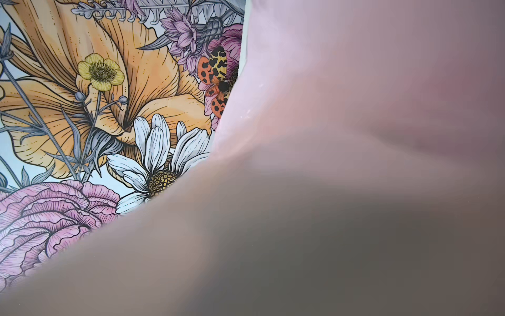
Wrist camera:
The sideways direction that takes the gripper toward the pink peony at pixel (x=55, y=213) is left.
Direction to move the gripper sideways, away from the printed orange flower at pixel (x=152, y=82): right.
Centring the white daisy at pixel (x=158, y=153) horizontally in the photo means moving it to the right.
to line up with the gripper, the orange-black moth at pixel (x=216, y=74) should go in the frame to the right.
For the orange-black moth at pixel (x=216, y=74) versus the white daisy at pixel (x=158, y=153) in the camera frame, the vertical direction is up.
The vertical direction in the picture that takes the pink peony at pixel (x=55, y=213) to the printed orange flower at pixel (x=152, y=82) is up.
